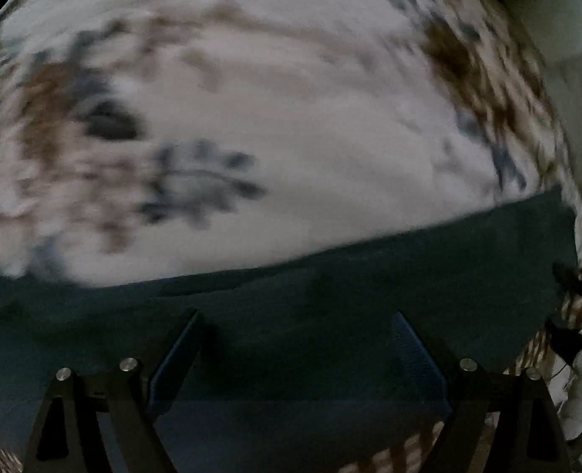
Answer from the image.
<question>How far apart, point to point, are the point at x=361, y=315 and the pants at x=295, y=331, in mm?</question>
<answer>37</answer>
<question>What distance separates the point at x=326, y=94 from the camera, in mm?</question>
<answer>154</answer>
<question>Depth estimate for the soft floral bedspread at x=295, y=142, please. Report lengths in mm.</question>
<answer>149</answer>
